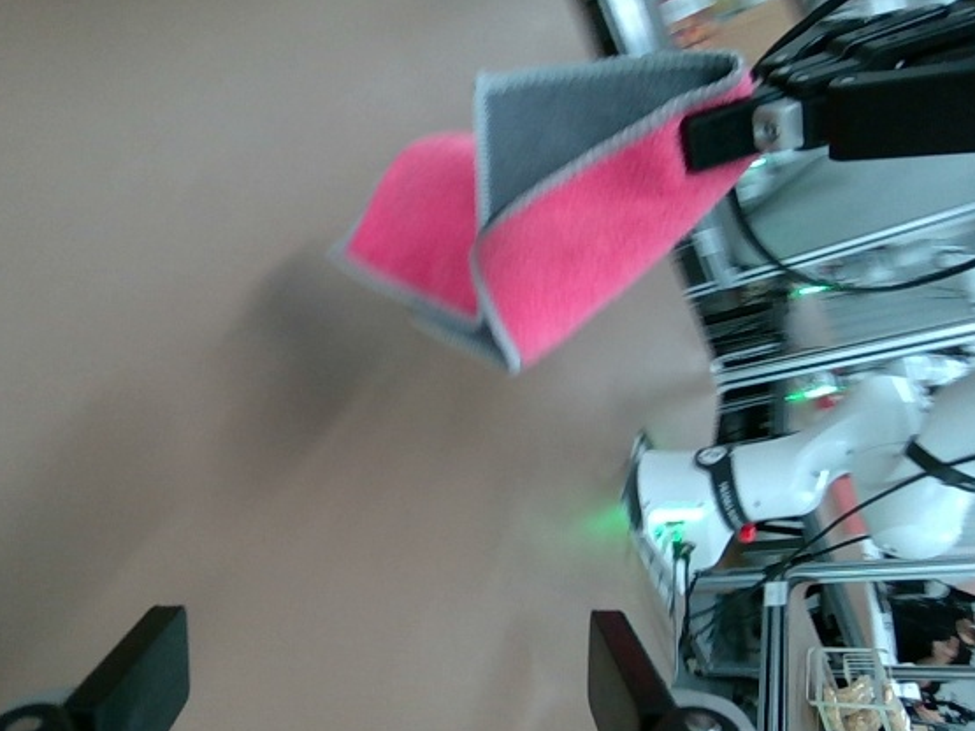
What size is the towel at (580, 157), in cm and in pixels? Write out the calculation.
Physical span ≈ 16.6 cm
Opposite edges: (417, 318), (688, 52)
Span in pixels = √((688 - 417)² + (318 - 52)²) = 380 px
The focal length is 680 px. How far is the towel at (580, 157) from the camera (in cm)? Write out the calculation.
Distance from the camera = focal length · physical span / span in pixels = 680 · 16.6 / 380 = 29.7 cm
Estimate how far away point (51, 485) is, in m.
0.374
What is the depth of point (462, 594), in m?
0.651
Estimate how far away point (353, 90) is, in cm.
68.9
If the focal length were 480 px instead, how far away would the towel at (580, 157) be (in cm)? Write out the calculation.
Distance from the camera = focal length · physical span / span in pixels = 480 · 16.6 / 380 = 21.0 cm
